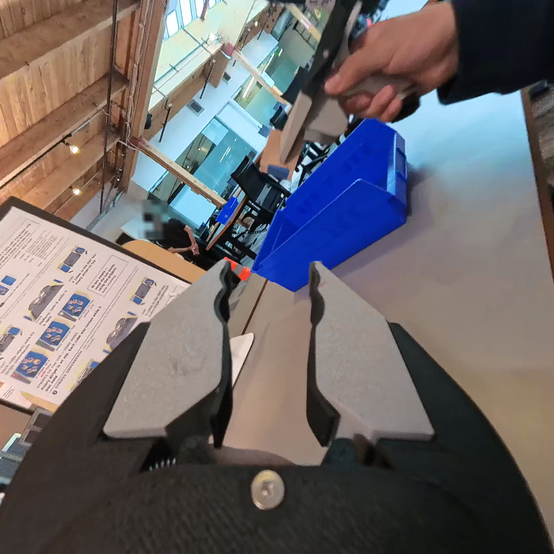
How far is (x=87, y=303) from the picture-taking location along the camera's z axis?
0.523 metres

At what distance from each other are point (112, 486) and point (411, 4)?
2.249m

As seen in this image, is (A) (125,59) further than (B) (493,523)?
Yes

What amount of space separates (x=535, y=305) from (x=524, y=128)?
0.239 metres

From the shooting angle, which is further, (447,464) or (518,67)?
(518,67)

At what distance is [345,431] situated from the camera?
6.6cm

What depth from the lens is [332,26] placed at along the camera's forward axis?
273 millimetres

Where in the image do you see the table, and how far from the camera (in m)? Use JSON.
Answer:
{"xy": [448, 318], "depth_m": 0.274}

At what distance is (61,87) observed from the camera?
4.017 meters

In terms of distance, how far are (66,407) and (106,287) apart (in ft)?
1.816

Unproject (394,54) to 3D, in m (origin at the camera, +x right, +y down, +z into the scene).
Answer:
(0.109, -0.207, 0.283)

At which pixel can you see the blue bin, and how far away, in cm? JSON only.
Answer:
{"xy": [336, 206], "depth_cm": 41.4}

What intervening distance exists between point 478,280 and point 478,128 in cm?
26.5

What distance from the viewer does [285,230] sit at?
2.238 ft

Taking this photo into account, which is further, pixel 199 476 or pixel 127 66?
pixel 127 66

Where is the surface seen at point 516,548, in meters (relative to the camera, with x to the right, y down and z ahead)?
(0.039, 0.044, 0.045)

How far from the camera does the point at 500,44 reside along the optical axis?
0.266m

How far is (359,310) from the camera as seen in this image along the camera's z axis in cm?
9.8

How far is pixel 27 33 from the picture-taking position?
9.934 ft
